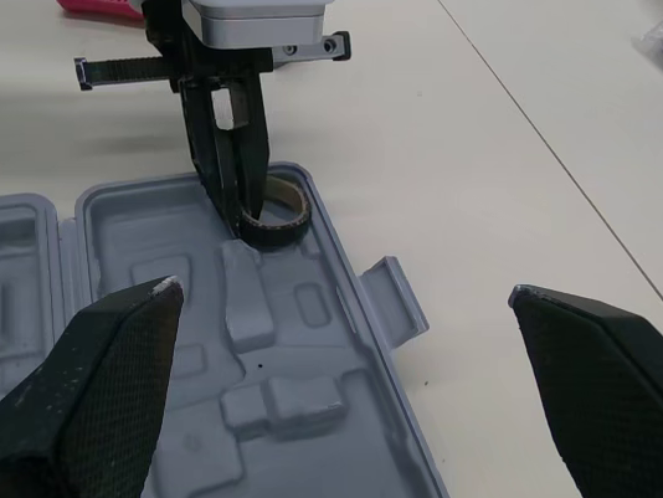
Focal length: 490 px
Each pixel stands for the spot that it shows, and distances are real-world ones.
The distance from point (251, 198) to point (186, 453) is 12 cm.
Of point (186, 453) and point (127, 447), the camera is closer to point (127, 447).
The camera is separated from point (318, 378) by 20 cm.
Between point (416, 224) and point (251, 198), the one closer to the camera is point (251, 198).
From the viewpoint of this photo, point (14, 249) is 22 cm away.
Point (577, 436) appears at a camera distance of 8 cm.
